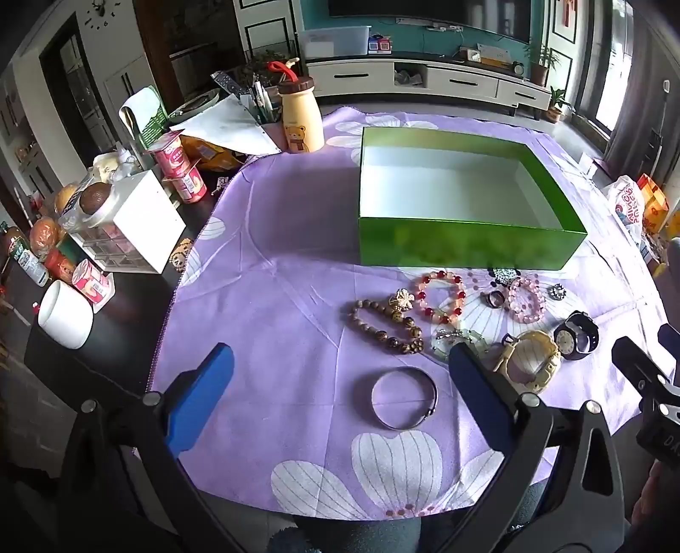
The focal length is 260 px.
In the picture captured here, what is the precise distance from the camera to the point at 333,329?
24.9 cm

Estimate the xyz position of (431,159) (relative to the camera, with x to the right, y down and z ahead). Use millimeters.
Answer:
(145, -176, 373)

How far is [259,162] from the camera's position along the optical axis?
0.443 metres

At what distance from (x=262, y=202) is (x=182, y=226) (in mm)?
140

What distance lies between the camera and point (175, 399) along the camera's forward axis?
65 millimetres

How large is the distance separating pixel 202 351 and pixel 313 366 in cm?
12.4

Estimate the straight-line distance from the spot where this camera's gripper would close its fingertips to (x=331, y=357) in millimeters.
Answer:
114

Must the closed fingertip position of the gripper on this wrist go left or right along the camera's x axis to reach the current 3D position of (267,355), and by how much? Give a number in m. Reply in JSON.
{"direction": "left", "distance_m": 0.071}

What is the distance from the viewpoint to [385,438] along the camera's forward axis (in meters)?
0.186

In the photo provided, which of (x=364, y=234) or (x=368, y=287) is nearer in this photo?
(x=364, y=234)

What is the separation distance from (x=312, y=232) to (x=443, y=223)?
6.47 inches

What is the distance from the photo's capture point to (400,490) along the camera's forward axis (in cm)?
15.4

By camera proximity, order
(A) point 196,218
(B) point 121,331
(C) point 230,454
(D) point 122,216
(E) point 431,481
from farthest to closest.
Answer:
(A) point 196,218, (B) point 121,331, (D) point 122,216, (C) point 230,454, (E) point 431,481

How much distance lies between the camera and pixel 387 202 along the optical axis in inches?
13.58

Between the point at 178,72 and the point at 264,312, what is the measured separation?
3.168 meters

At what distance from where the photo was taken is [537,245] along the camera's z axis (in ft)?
0.741

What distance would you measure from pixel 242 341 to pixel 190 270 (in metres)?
0.137

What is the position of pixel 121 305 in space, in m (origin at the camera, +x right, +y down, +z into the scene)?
(-0.333, 0.054, 0.291)

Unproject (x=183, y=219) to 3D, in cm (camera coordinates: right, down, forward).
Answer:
(-26.8, -8.6, 38.3)

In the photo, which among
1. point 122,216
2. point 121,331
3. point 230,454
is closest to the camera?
point 230,454

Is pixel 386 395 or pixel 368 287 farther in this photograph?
pixel 368 287

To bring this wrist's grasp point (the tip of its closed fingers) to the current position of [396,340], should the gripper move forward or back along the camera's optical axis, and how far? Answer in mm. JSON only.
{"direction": "forward", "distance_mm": 100}

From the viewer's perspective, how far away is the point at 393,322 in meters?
0.249

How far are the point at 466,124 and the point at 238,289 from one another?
600 millimetres

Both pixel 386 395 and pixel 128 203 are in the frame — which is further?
pixel 128 203

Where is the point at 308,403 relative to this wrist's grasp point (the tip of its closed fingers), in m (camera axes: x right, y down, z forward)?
(-0.028, 0.084, 0.079)

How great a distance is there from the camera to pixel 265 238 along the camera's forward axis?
1.069ft
